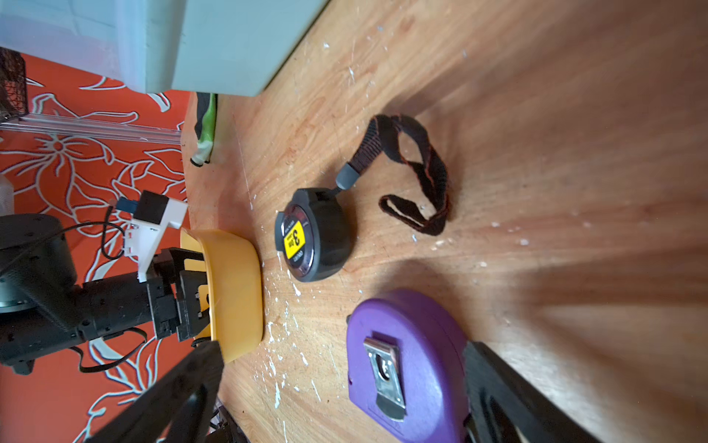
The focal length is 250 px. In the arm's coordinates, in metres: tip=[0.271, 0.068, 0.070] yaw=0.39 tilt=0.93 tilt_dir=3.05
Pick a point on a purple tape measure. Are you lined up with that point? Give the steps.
Purple tape measure: pixel (406, 340)
Spot straight below the gripper: (398, 330)
Gap right in the image ~ 0.005 m
Gap up in the image ~ -0.003 m
Image right, in the arm's axes = (cos(yaw), sin(yaw)) = (cos(0.39), sin(0.39)) = (0.925, 0.380)
Image up, in the arm's axes = (-sin(yaw), cos(yaw)) = (-0.380, 0.925)
Move = gap right * image right + gap up * image up = 0.005 * (0.925, 0.380) + (-0.003) * (-0.380, 0.925) = (0.006, -0.001) m
Target = tip + move = (0.271, 0.068) + (0.006, -0.001) = (0.277, 0.067) m
Length of the move = sqrt(0.006**2 + (-0.001)**2) = 0.006 m
Lined up (within 0.02 m)? 0.006 < 0.02, so yes
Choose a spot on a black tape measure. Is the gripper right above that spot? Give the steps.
Black tape measure: pixel (313, 233)
Spot straight below the gripper: (398, 330)
Gap right in the image ~ -0.066 m
Gap up in the image ~ 0.035 m
Image right, in the arm's axes = (cos(yaw), sin(yaw)) = (cos(0.39), sin(0.39)) = (0.925, 0.380)
Image up, in the arm's axes = (-sin(yaw), cos(yaw)) = (-0.380, 0.925)
Move = gap right * image right + gap up * image up = -0.066 * (0.925, 0.380) + 0.035 * (-0.380, 0.925) = (-0.074, 0.007) m
Target = tip + move = (0.271, 0.068) + (-0.074, 0.007) = (0.197, 0.075) m
Length of the move = sqrt((-0.074)**2 + 0.007**2) = 0.074 m
Lined up (within 0.02 m)? 0.074 >= 0.02, so no
